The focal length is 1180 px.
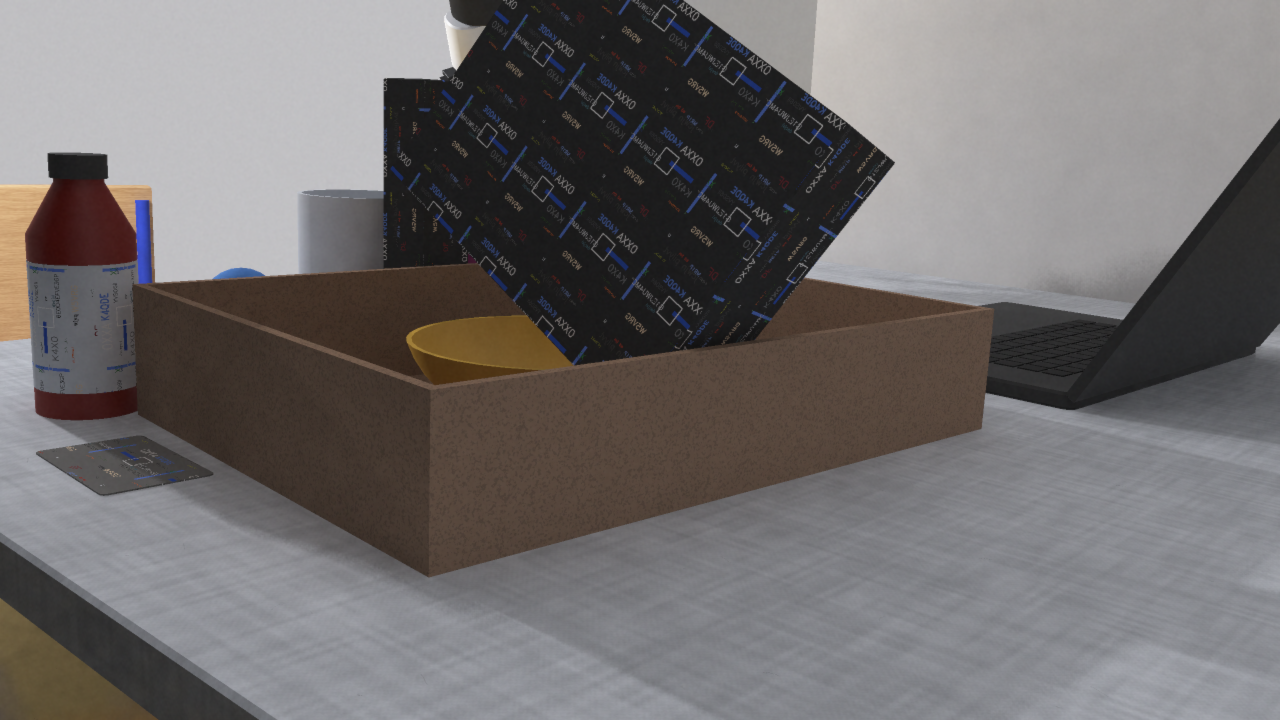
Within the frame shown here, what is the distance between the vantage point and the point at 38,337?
0.651 m

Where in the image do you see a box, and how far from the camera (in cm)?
[635, 175], 57.2 cm

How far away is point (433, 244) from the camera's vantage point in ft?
2.659

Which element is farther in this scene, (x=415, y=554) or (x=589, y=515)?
(x=589, y=515)

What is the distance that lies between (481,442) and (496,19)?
10.83 inches

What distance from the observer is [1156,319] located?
0.770 metres

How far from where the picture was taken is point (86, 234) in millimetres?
640

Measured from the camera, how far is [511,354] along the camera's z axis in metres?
0.755

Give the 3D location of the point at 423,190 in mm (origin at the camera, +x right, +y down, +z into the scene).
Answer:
(-118, -93, 646)

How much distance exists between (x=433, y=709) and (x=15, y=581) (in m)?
0.222

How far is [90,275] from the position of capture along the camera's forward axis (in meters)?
0.643

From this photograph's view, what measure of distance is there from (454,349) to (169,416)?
6.73 inches

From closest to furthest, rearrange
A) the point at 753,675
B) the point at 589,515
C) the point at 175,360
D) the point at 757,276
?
the point at 753,675 < the point at 589,515 < the point at 757,276 < the point at 175,360

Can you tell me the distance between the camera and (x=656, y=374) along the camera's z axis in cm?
52.6

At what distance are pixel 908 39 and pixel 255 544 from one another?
3.890ft

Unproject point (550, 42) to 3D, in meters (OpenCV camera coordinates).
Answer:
(-0.046, -0.165, 0.614)

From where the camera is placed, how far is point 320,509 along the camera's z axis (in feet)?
1.709

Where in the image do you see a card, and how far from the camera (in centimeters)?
[123, 465], 57.8 centimeters

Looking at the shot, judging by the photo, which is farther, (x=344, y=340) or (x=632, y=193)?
(x=344, y=340)
